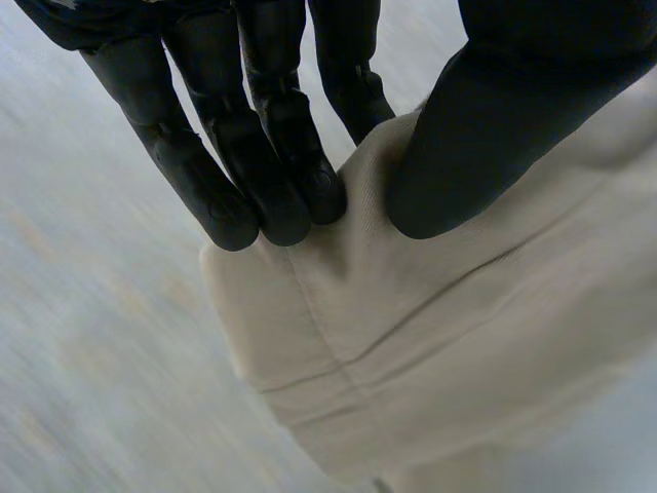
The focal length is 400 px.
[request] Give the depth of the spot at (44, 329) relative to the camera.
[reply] 52.0 cm.
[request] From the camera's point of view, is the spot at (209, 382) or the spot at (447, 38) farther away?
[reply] The spot at (447, 38).
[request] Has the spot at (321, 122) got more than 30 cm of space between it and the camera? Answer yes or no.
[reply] Yes.
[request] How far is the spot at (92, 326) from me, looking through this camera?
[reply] 52.8 cm.
